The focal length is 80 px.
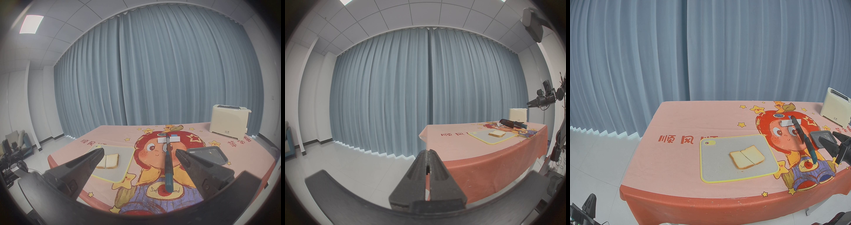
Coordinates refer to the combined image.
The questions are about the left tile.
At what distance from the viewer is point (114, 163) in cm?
25.3

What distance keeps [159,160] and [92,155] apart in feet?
0.888

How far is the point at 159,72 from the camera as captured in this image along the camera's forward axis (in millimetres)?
966

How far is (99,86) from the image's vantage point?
1241 mm

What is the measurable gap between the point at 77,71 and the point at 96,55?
66.6 centimetres

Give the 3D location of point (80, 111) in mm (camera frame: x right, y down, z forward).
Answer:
(-1448, -44, 1545)

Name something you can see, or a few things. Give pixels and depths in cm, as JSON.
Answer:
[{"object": "knife handle", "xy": [168, 175], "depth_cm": 15.1}, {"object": "bread", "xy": [109, 161], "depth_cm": 26.2}]

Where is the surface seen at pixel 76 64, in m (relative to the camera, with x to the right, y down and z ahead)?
(-1.540, -1.157, 1.293)

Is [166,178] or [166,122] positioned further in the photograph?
[166,122]

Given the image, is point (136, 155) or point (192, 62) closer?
point (136, 155)

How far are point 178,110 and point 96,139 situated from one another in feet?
3.333

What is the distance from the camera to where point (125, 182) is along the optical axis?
0.182 meters

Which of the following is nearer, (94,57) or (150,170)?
(150,170)

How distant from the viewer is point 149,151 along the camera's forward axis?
1.076 ft

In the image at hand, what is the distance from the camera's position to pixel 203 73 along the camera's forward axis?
31.44 inches

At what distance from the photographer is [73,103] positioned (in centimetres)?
156.7

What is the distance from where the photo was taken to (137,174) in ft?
0.696

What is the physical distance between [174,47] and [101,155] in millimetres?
1306
